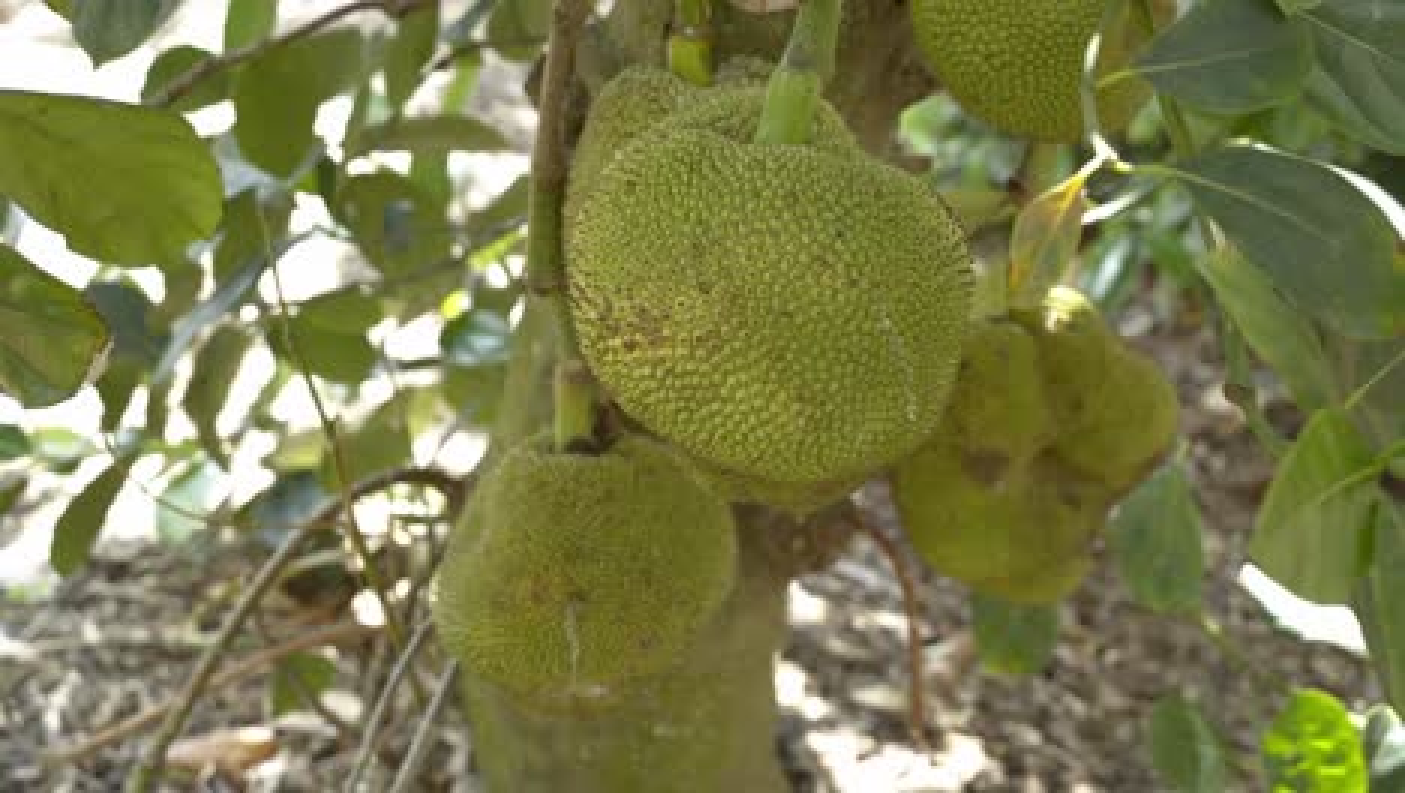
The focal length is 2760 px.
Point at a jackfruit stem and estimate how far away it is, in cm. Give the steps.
Pixel: (574, 407)
Edges: (574, 361), (574, 449)
Span in pixels = 449 - 361 = 88 px
Physical span: about 5.6 cm
Depth = focal length * physical span / span in pixels = 2760 * 5.6 / 88 = 175.6 cm
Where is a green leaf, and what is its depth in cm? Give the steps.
Pixel: (1319, 512)
Edges: (1304, 596), (1337, 410)
Span in pixels = sqrt((1337 - 1304)^2 + (596 - 410)^2) = 189 px
Physical span: about 10.0 cm
Depth = focal length * physical span / span in pixels = 2760 * 10.0 / 189 = 146.0 cm
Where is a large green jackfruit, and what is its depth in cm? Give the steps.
Pixel: (770, 295)
Edges: (595, 190), (941, 404)
Span in pixels = sqrt((941 - 595)^2 + (404 - 190)^2) = 407 px
Physical span: about 21.5 cm
Depth = focal length * physical span / span in pixels = 2760 * 21.5 / 407 = 145.8 cm
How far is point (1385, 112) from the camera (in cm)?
148.1
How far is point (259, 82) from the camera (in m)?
1.990
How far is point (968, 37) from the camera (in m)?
1.641
